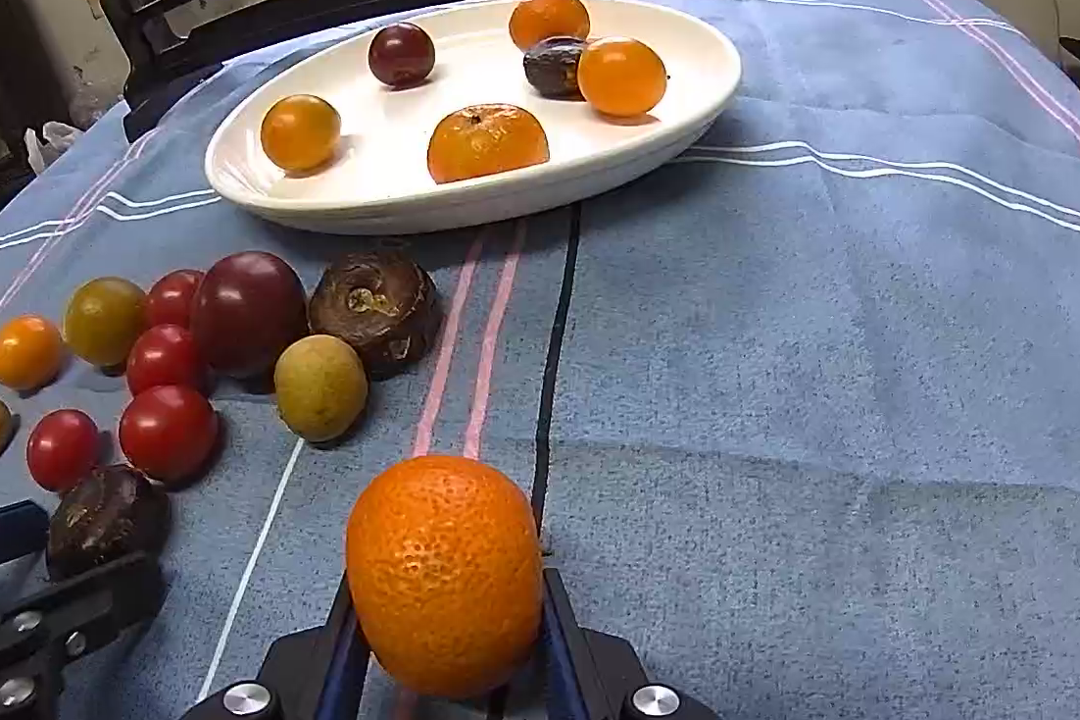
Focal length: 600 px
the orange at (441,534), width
The estimated width of the orange at (441,534) is 1.3 inches.
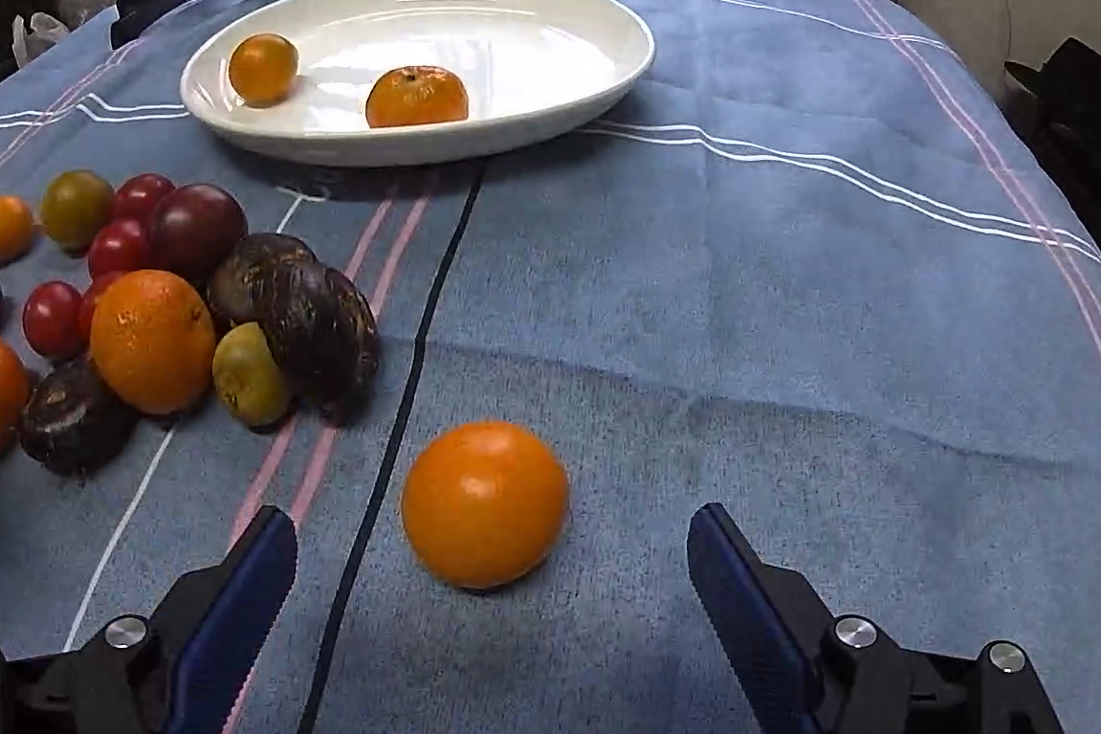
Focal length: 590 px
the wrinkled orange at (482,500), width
The estimated width of the wrinkled orange at (482,500) is 1.5 inches.
